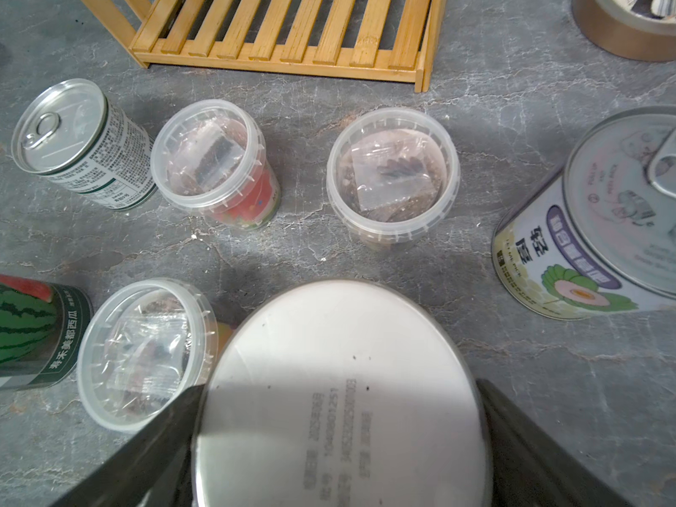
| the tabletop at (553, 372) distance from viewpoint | 16.8 cm |
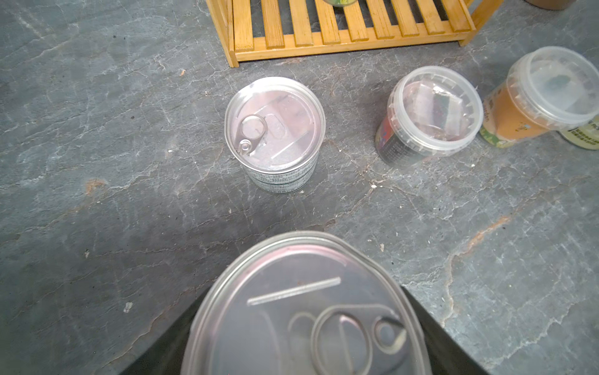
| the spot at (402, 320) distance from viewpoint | 7.0 cm |
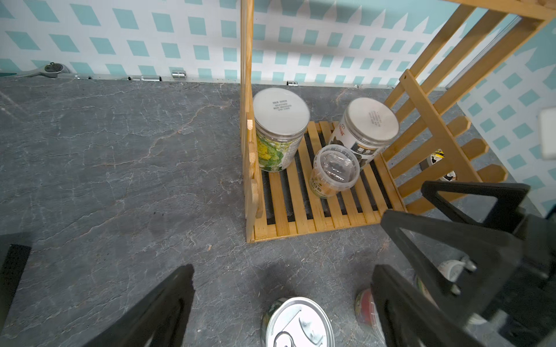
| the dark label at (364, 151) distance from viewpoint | 30.3 cm |
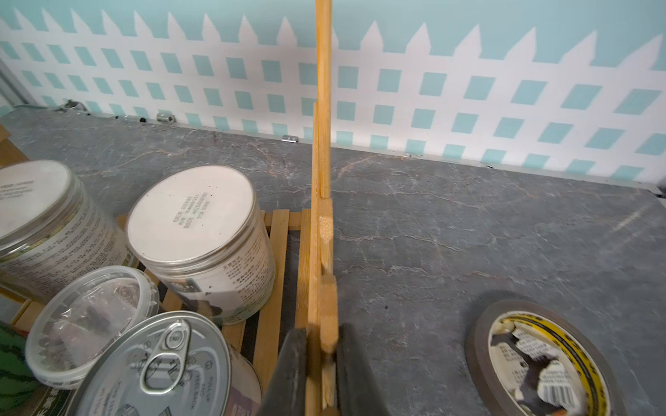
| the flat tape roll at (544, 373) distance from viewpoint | 21.0 cm |
